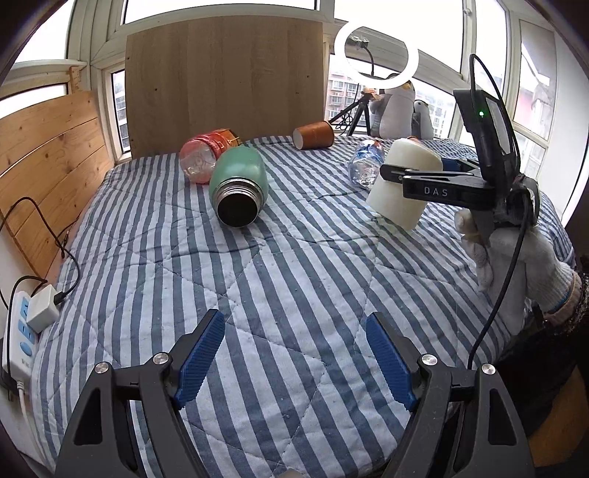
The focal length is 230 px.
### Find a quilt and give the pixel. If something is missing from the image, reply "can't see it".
(257,279)

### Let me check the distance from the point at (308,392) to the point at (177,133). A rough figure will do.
about 62 centimeters

